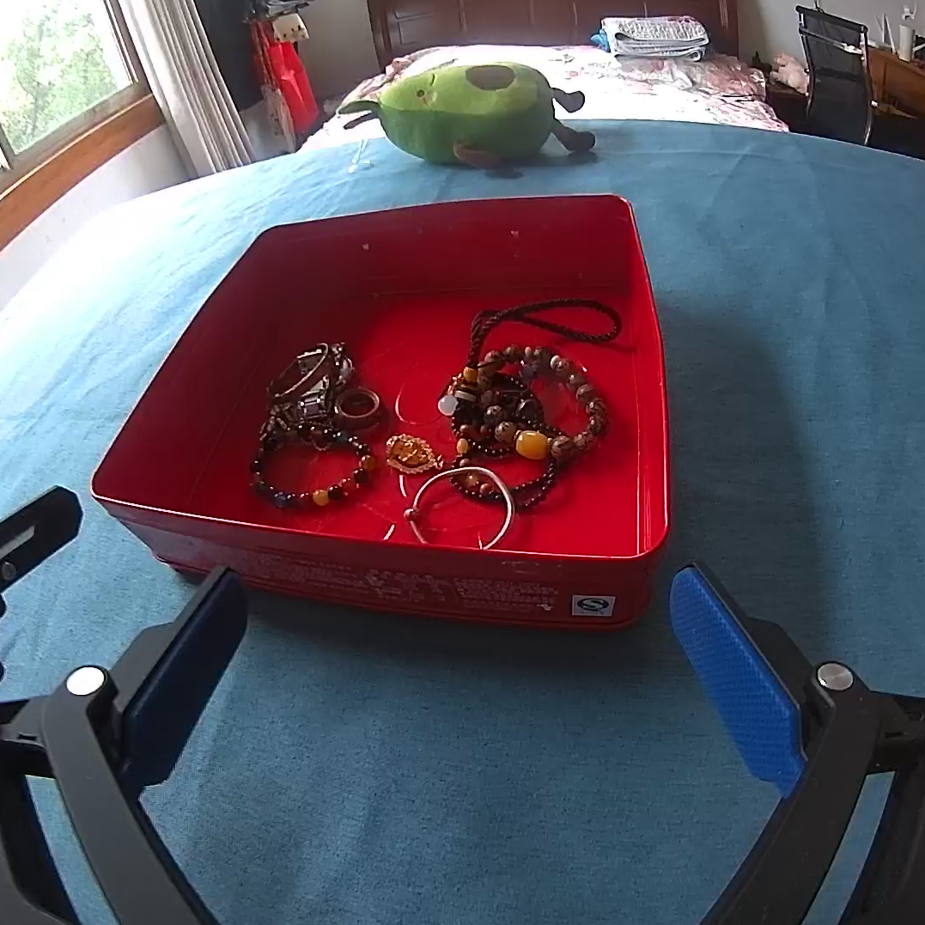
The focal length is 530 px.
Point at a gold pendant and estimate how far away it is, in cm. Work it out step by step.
Location: (411, 451)
Endpoints: (386, 448), (443, 467)
Apparent span = √((443 - 386)² + (467 - 448)²) = 60 px
Physical span ≈ 3.2 cm
Distance from the camera = focal length × physical span / apparent span = 530 × 3.2 / 60 = 28.3 cm
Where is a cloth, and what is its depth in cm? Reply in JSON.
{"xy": [844, 381], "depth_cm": 24.9}
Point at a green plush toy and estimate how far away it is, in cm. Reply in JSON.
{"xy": [472, 112], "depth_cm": 45.4}
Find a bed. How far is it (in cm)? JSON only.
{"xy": [630, 67], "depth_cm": 171.9}
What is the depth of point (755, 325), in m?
0.291
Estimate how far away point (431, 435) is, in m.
0.282
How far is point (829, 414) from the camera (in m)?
0.238
